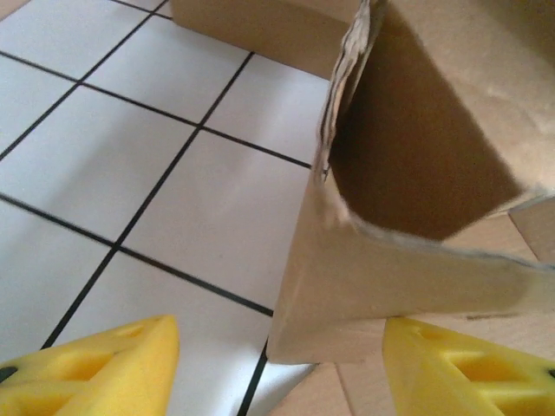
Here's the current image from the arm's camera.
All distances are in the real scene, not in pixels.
Operator: The point at [107, 169] is how far from the point at [162, 259]? Roughly is fine.
Robot: about 74 millimetres
Operator: Let me know how far beyond the point at [107, 360] the point at [187, 223] sits along the viewing direction. Roughly is fine.
Robot: about 134 millimetres
Operator: In three-dimensional space, how far apart are the point at [107, 360] and the point at [417, 66]? Roughly is fine.
Robot: about 85 millimetres
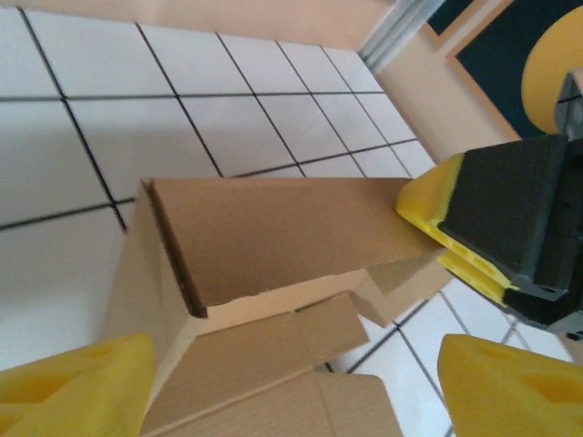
Operator: The point at [62, 337] is how far from the point at [310, 387]? Roughly is fine.
Robot: about 170 millimetres
Operator: Let me know how far beyond the point at [496, 238] the point at [62, 337] sits along the viewing direction. Roughly is fine.
Robot: about 74 millimetres
Operator: In three-dimensional space, how far apart are the point at [496, 238] and the point at [225, 192]? Roughly is fine.
Robot: about 102 millimetres
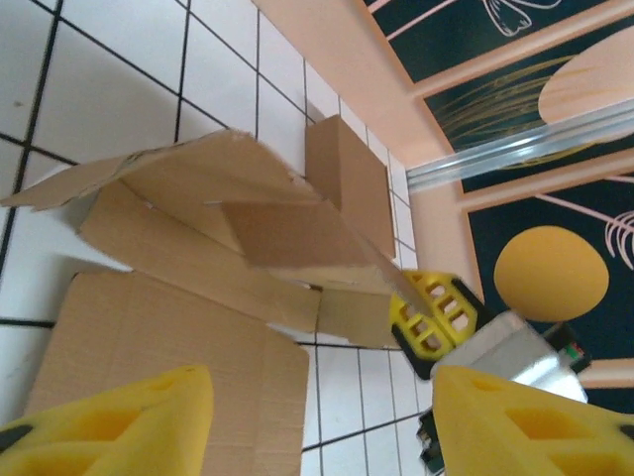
Operator: The point at [216, 448] is how far from the point at [97, 107]? Roughly is fine.
Robot: about 259 millimetres
Operator: In three-dimensional space, how far apart are the point at [627, 360] and the point at [409, 448]? Roughly is fine.
Robot: about 384 millimetres
